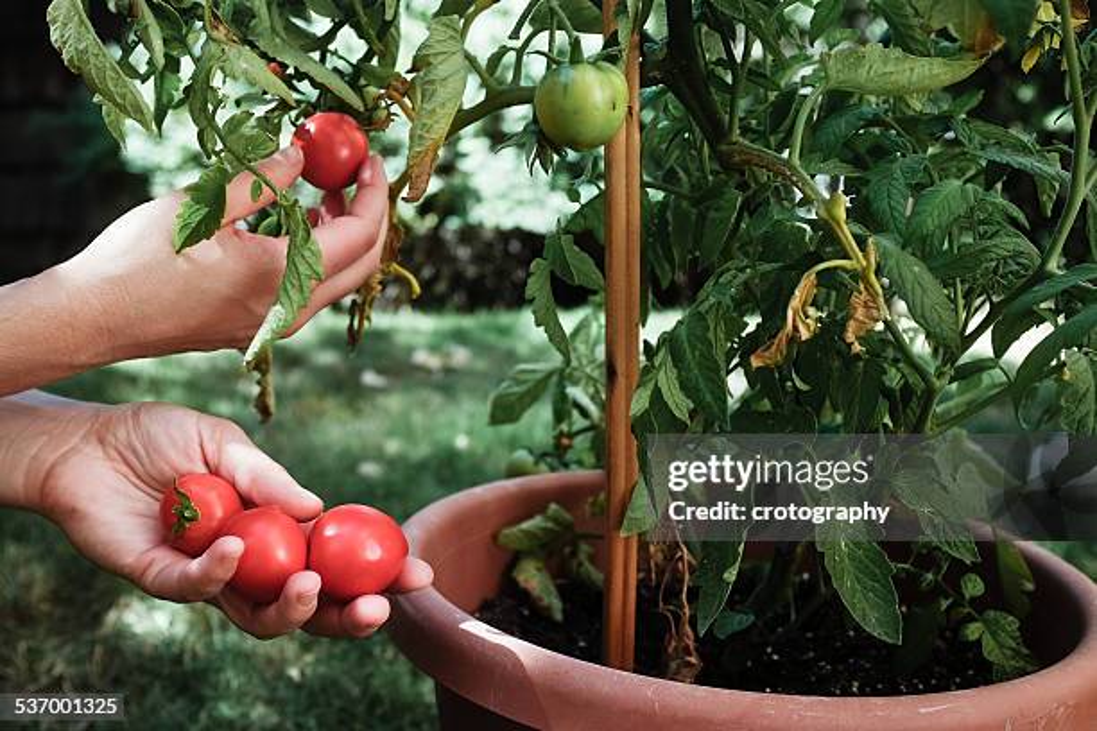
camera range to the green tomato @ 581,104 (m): 0.90
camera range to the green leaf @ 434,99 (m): 0.92
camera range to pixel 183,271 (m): 1.04
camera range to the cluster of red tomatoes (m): 1.05
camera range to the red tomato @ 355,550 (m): 1.05
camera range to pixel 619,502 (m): 1.06
